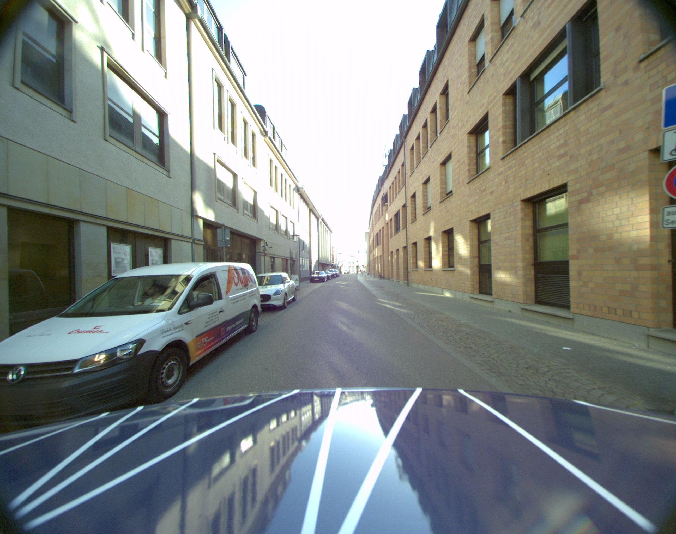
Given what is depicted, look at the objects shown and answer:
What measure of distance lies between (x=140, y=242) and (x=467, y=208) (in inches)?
478

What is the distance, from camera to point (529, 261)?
7094 millimetres

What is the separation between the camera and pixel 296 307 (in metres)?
10.5

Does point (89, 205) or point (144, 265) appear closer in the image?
point (89, 205)

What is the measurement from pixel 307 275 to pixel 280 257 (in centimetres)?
1257

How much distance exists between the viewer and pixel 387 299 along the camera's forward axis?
13.0m

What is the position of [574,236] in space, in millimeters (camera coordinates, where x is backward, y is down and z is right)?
(-5473, -758, 5424)

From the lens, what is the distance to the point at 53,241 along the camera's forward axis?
16.1ft

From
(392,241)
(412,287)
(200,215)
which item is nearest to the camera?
(200,215)

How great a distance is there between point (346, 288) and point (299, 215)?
1400 cm

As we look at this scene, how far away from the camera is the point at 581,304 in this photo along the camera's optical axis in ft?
17.6

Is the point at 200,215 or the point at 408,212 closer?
the point at 200,215

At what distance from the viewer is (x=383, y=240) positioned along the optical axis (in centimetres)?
3333

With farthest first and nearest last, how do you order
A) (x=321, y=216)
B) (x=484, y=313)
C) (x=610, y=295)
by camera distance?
(x=321, y=216)
(x=484, y=313)
(x=610, y=295)

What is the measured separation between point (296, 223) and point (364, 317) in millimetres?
22257

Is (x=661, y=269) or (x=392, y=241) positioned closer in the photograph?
(x=661, y=269)

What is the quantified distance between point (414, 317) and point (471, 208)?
543 centimetres

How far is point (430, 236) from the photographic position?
48.8 feet

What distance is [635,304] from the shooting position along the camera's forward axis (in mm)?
4361

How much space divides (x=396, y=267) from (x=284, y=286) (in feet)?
57.0

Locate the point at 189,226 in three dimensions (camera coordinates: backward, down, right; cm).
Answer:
(-953, -171, -599)

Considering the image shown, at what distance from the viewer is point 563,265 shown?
6364 mm

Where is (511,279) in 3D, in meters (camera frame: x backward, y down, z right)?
(-7.64, 0.32, 5.54)
